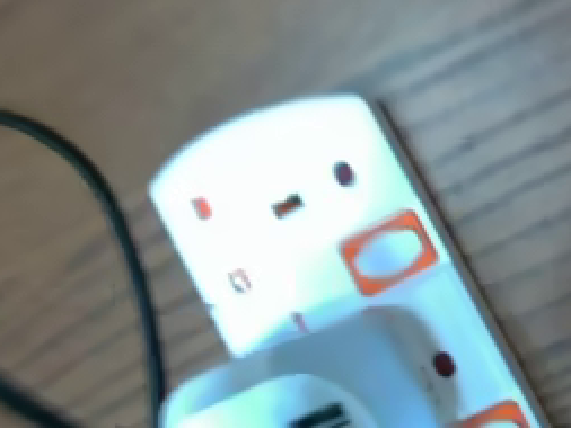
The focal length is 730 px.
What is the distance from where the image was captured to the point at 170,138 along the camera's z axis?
235 millimetres

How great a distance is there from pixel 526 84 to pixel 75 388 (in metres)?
0.178

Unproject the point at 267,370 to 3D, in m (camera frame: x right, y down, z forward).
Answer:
(-0.004, 0.036, 0.167)

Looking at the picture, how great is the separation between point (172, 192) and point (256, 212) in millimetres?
25

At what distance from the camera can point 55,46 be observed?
24.6 centimetres

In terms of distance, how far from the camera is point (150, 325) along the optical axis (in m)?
0.241

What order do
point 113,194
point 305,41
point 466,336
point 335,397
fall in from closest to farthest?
1. point 335,397
2. point 466,336
3. point 305,41
4. point 113,194

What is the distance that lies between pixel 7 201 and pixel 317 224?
126mm

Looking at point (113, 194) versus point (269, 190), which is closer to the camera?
point (269, 190)

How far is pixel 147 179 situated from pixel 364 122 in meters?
0.081

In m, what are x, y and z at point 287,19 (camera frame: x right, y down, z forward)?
(0.000, -0.057, 0.219)

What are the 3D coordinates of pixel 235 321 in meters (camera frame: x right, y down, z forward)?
(-0.014, 0.030, 0.203)

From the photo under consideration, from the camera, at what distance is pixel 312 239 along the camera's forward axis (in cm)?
19.3

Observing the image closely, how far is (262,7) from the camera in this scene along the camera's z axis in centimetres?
22.1

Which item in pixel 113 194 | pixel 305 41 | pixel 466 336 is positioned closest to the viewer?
pixel 466 336

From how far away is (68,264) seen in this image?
0.252m

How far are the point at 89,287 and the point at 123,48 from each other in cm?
8.1

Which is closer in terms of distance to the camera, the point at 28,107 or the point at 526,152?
the point at 526,152

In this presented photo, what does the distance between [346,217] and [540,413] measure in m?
0.073

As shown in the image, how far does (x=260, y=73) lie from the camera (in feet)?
0.732

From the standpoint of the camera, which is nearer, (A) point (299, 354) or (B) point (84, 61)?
(A) point (299, 354)

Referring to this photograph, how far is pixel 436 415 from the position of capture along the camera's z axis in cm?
15.9

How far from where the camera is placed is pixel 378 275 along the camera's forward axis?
0.618 feet
